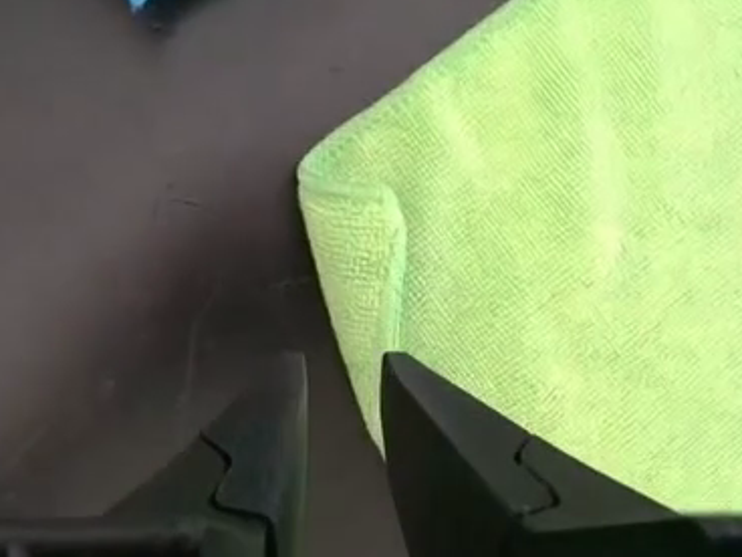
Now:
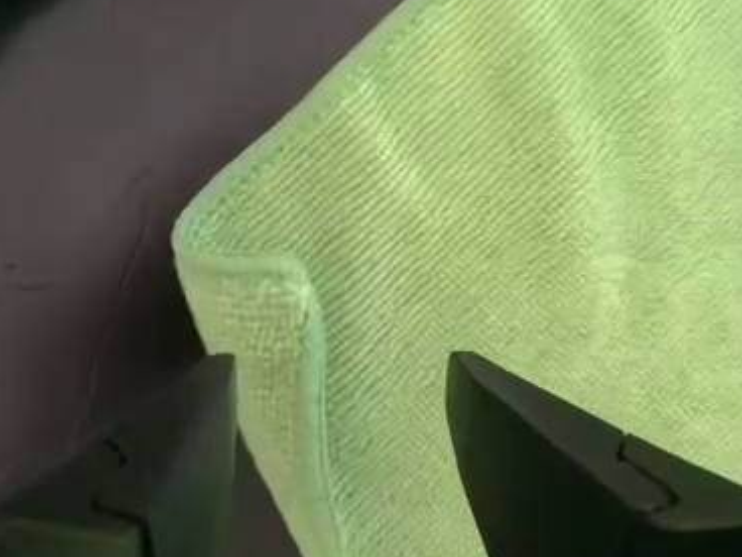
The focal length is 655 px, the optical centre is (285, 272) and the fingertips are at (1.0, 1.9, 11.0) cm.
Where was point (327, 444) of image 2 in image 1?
[398, 330]
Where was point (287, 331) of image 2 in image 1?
[382, 239]
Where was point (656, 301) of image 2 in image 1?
[642, 268]
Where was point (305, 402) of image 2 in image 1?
[389, 292]
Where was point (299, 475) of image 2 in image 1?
[375, 347]
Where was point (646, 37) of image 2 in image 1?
[652, 70]
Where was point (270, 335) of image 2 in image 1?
[370, 241]
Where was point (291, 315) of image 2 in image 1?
[387, 228]
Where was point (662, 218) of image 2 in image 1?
[651, 206]
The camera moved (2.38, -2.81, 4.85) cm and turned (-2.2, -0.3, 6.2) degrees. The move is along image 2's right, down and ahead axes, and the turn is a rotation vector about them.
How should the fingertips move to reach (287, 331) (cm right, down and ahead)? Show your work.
In image 1: (382, 239)
Lens distortion: small
Corrected for the turn = (382, 239) rotated by (2.2, 0.3, -6.2) degrees = (380, 203)
Disparity in y = 203 - 331 = -128 px
Pixels from centre = 203 - 272 = -69 px
Depth = (focal length * move down - pixels from centre * move ahead) / disparity = (655 * (-2.81) - (-69) * 4.85) / (-128) = (-1840.55 - (-334.65)) / (-128) = -1505.9 / (-128) = 11.8 cm
Right of the camera = (x - centre x) * depth / focal length = (287 - 285) * 11.8 / 655 = 0.0 cm
Down from the camera = (y - centre y) * depth / focal length = (331 - 272) * 11.8 / 655 = 1.1 cm
From the fingertips = (right, down, depth) - fingertips = (0.0, 1.1, 11.8) - (1.0, 1.9, 11.0) = (-1.0, -0.8, 0.8) cm
Between the fingers? maybe
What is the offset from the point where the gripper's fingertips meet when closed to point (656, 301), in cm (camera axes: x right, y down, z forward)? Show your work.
In image 1: (642, 268)
Lens distortion: small
Corrected for the turn = (642, 268) rotated by (2.2, 0.3, -6.2) degrees = (643, 204)
Disparity in y = 204 - 301 = -97 px
Pixels from centre = 204 - 272 = -68 px
Depth = (focal length * move down - pixels from centre * move ahead) / disparity = (655 * (-2.81) - (-68) * 4.85) / (-97) = (-1840.55 - (-329.8)) / (-97) = -1510.75 / (-97) = 15.6 cm
Right of the camera = (x - centre x) * depth / focal length = (656 - 285) * 15.6 / 655 = 8.8 cm
Down from the camera = (y - centre y) * depth / focal length = (301 - 272) * 15.6 / 655 = 0.7 cm
From the fingertips = (right, down, depth) - fingertips = (8.8, 0.7, 15.6) - (1.0, 1.9, 11.0) = (7.8, -1.2, 4.6) cm
Between the fingers? no
